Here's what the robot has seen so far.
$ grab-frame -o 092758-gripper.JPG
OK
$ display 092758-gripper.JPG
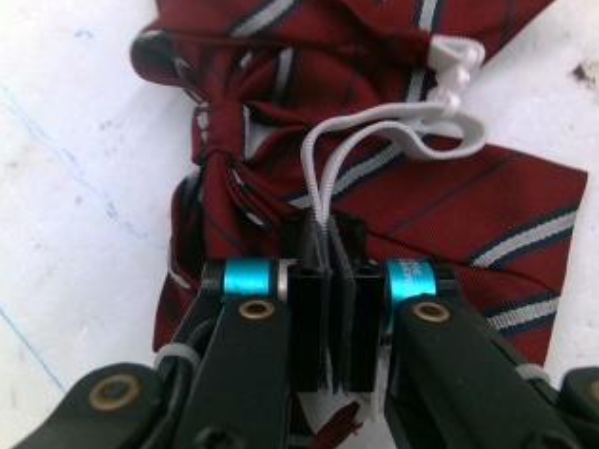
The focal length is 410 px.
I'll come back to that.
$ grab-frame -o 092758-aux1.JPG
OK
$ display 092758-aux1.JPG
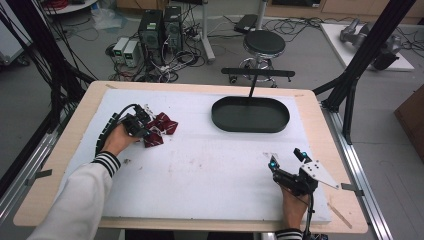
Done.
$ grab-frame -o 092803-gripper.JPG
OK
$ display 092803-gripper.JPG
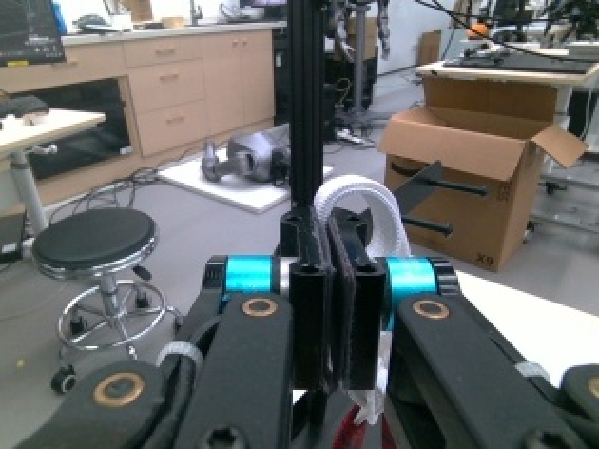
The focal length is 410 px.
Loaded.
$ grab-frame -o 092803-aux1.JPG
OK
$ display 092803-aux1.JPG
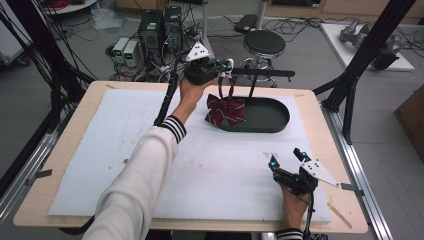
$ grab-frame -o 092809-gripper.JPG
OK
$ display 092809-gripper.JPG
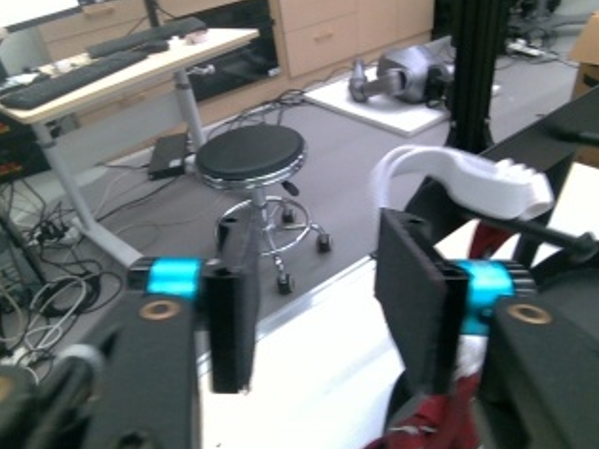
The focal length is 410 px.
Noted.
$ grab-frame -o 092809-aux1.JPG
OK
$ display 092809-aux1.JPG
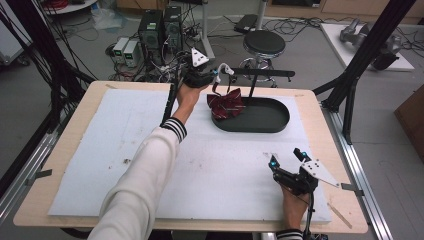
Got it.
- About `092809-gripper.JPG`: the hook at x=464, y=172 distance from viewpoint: 118 mm
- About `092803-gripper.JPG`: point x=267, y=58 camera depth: 3260 mm
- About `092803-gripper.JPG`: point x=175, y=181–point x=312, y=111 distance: 1419 mm
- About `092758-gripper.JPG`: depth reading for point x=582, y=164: 110 mm
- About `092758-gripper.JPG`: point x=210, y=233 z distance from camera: 106 mm
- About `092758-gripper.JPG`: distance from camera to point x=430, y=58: 105 mm
